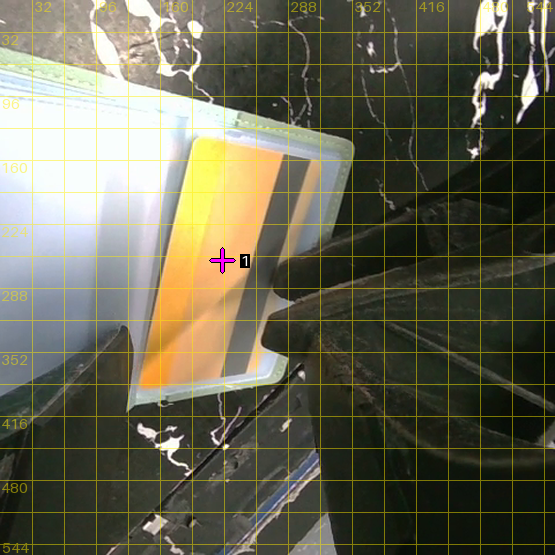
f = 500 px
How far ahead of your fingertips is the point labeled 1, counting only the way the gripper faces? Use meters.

about 0.029 metres

